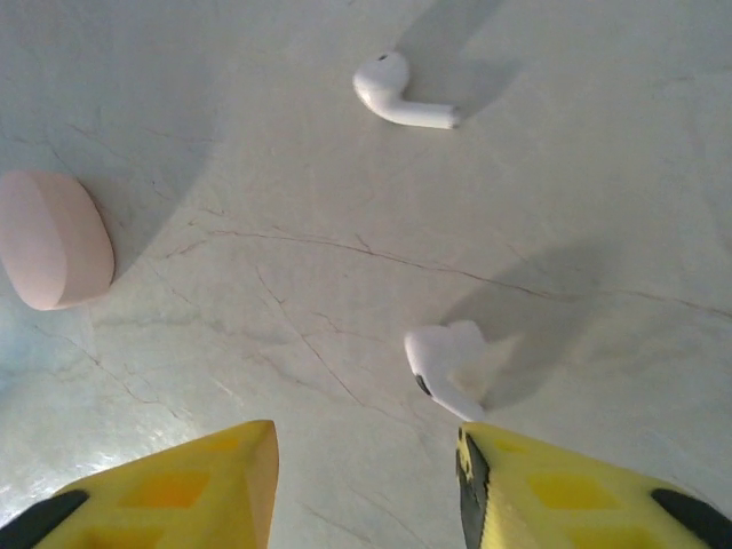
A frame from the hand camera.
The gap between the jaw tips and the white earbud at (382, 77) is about 9.8 cm.
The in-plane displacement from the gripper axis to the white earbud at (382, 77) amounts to 0.4 cm right and 6.7 cm up.
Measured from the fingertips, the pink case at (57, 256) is 14.9 cm away.
